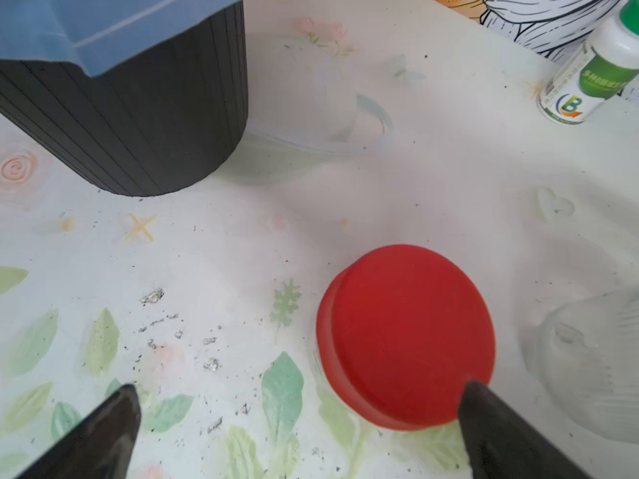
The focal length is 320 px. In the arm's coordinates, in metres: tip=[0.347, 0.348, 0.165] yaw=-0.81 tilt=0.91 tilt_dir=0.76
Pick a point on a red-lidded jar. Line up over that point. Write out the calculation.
Red-lidded jar: at (405, 335)
Spot straight below the gripper: (299, 386)
Offset right in the picture ≈ 0.041 m
Offset up in the picture ≈ 0.019 m
Picture right, in the arm's axes = (cos(yaw), sin(yaw)) = (cos(-0.81), sin(-0.81)) = (0.689, -0.724)
Picture up, in the arm's axes = (-sin(yaw), cos(yaw)) = (0.724, 0.689)
Move = offset right × picture right + offset up × picture up = 0.041 × (0.689, -0.724) + 0.019 × (0.724, 0.689) = (0.042, -0.017) m
Target = tip + move = (0.347, 0.348) + (0.042, -0.017) = (0.389, 0.331) m
Length of the move = √(0.042² + (-0.017)²) = 0.045 m
Lined up before moving (within 0.02 m)? 0.045 ≥ 0.02, so no
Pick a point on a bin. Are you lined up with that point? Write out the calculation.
Bin: at (125, 110)
Spot straight below the gripper: (299, 386)
Offset right in the picture ≈ -0.104 m
Offset up in the picture ≈ 0.136 m
Picture right, in the arm's axes = (cos(yaw), sin(yaw)) = (cos(-0.81), sin(-0.81)) = (0.689, -0.724)
Picture up, in the arm's axes = (-sin(yaw), cos(yaw)) = (0.724, 0.689)
Move = offset right × picture right + offset up × picture up = -0.104 × (0.689, -0.724) + 0.136 × (0.724, 0.689) = (0.027, 0.169) m
Target = tip + move = (0.347, 0.348) + (0.027, 0.169) = (0.374, 0.517) m
Length of the move = √(0.027² + 0.169²) = 0.171 m
Lined up (within 0.02 m)? 0.171 ≥ 0.02, so no
